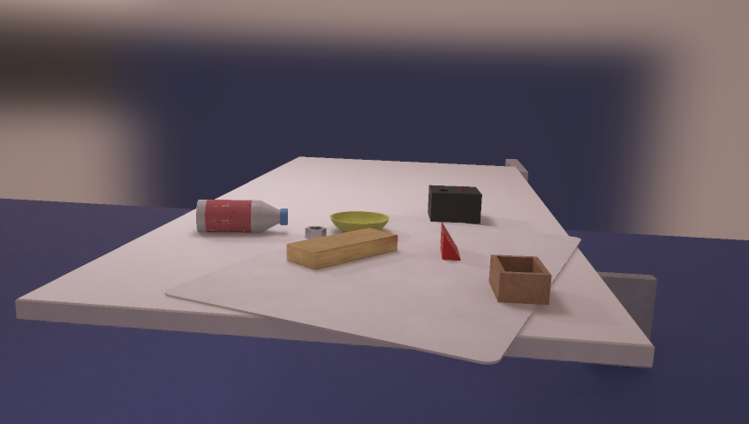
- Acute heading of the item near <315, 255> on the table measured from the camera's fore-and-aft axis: 44°
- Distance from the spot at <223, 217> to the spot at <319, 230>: 0.17m
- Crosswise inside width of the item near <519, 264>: 0.05m
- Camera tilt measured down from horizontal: 12°
